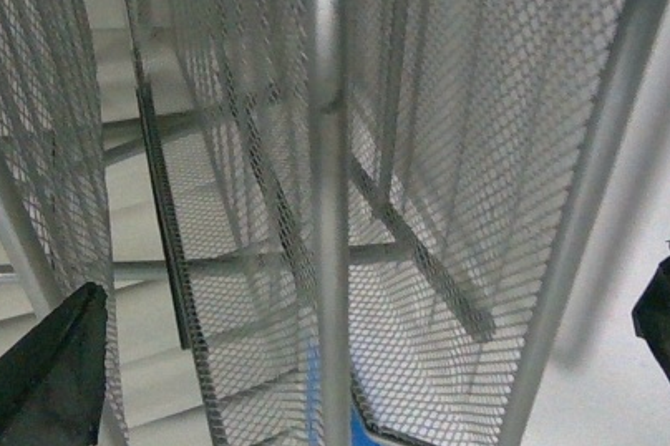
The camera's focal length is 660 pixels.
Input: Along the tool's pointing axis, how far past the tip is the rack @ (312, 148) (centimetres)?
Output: 1.3 centimetres
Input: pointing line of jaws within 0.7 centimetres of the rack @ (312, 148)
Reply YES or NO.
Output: NO
